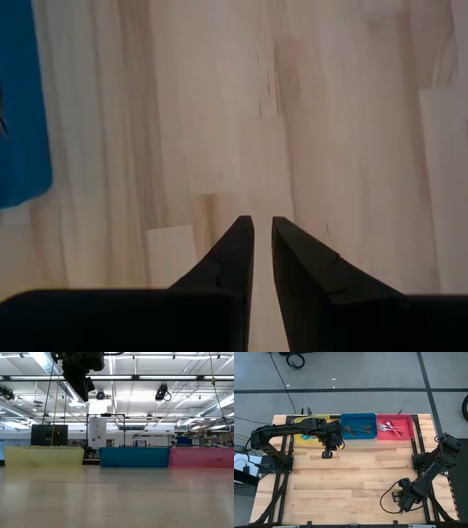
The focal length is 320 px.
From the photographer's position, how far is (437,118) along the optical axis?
1.009 feet

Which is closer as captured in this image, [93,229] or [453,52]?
[93,229]

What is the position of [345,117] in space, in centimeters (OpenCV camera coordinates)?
(10.7, -5.6, 30.0)

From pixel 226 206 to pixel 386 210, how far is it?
0.155 m

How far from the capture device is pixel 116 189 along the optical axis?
0.280 metres

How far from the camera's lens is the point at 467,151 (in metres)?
0.309

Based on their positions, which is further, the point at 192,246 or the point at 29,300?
the point at 192,246

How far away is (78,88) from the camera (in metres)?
0.280

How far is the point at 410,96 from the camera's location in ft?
1.004

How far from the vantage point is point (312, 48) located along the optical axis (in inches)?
11.78

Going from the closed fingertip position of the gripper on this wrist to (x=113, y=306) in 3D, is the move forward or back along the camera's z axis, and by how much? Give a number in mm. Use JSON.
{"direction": "back", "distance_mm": 74}

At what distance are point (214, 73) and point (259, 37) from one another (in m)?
0.054

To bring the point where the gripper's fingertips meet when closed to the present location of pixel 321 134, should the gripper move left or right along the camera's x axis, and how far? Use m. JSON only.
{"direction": "right", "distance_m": 0.070}

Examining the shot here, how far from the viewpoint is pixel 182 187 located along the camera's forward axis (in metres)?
0.285

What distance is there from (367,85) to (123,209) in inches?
10.08

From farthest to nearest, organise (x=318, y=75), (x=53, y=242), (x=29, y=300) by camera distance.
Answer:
(x=318, y=75), (x=53, y=242), (x=29, y=300)

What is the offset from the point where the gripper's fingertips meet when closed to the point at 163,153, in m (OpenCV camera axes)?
(-0.076, -0.041, 0.176)

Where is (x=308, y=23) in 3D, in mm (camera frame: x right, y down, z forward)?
(71, -145, 300)

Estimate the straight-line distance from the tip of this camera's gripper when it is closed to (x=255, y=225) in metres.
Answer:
0.182

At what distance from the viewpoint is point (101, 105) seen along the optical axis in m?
0.282

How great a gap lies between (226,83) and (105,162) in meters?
0.130

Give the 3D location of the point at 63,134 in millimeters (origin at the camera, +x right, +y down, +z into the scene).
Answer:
(-149, -36, 278)

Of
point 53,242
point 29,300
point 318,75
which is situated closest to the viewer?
point 29,300

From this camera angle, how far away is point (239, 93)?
0.292m

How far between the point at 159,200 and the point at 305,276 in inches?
8.95

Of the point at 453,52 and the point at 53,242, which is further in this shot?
the point at 453,52

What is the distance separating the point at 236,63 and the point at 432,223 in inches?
9.63
